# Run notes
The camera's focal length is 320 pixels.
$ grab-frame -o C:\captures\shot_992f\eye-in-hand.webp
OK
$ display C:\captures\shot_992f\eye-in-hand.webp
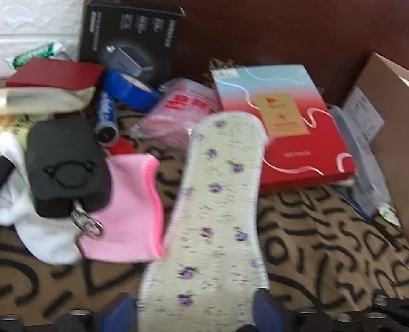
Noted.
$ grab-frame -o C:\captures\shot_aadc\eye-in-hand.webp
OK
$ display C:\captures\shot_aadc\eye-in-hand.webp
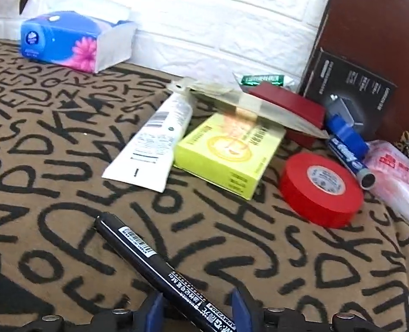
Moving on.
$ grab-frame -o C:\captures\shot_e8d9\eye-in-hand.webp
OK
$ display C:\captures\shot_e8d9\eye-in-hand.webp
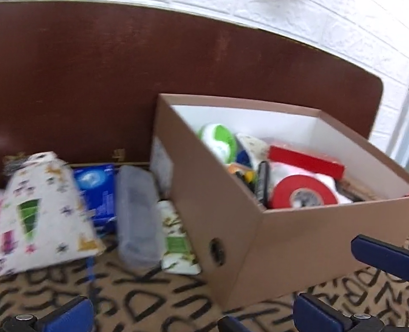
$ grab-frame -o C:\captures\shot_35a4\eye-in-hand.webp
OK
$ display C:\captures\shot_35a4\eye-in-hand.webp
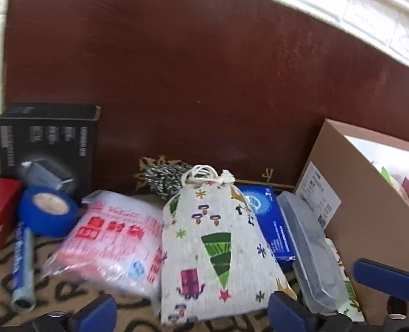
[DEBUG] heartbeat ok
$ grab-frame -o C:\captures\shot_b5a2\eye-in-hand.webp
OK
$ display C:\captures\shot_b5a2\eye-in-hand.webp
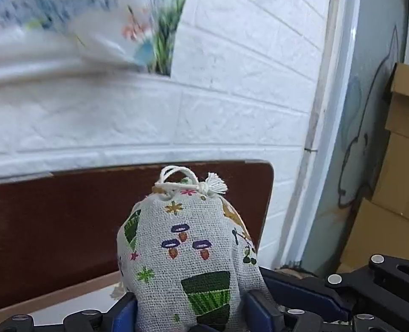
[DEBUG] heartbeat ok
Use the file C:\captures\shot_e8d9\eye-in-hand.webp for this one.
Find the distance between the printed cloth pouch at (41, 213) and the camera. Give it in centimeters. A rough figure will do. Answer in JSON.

{"estimate_cm": 27}

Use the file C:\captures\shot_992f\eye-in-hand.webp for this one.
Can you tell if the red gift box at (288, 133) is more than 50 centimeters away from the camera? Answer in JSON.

{"estimate": false}

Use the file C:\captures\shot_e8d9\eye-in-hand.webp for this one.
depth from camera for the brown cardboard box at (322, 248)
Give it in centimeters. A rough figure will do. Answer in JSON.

{"estimate_cm": 28}

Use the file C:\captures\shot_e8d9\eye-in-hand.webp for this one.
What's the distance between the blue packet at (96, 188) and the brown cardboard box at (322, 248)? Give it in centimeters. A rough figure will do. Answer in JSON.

{"estimate_cm": 26}

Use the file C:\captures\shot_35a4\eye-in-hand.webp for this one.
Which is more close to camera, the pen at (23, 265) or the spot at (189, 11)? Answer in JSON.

{"estimate": "pen at (23, 265)"}

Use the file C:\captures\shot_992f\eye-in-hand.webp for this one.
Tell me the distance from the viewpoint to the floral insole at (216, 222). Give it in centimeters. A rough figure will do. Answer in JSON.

{"estimate_cm": 20}

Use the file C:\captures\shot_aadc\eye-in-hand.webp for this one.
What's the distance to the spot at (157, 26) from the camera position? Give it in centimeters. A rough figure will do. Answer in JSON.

{"estimate_cm": 43}

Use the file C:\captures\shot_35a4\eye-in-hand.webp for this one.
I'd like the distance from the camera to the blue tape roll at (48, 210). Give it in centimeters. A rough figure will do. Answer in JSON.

{"estimate_cm": 26}

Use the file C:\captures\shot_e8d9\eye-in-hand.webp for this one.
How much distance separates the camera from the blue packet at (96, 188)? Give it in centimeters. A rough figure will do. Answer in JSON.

{"estimate_cm": 37}

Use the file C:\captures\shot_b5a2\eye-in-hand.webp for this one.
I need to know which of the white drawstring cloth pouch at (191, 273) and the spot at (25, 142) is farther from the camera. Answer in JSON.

{"estimate": "spot at (25, 142)"}

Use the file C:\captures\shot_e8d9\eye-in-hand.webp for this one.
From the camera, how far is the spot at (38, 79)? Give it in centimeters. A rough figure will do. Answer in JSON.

{"estimate_cm": 36}

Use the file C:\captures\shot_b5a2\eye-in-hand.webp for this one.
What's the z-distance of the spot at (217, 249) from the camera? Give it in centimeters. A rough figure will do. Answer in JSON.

{"estimate_cm": 14}

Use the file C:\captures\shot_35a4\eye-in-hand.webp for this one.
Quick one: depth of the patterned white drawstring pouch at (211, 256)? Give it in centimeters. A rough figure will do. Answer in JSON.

{"estimate_cm": 24}

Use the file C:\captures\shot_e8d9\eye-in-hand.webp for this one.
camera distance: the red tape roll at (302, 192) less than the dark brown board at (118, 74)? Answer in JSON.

{"estimate": true}

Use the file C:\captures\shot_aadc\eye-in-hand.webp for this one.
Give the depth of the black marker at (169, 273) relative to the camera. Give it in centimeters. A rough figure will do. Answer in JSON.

{"estimate_cm": 16}

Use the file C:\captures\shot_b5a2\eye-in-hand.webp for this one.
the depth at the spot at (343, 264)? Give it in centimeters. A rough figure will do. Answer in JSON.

{"estimate_cm": 118}

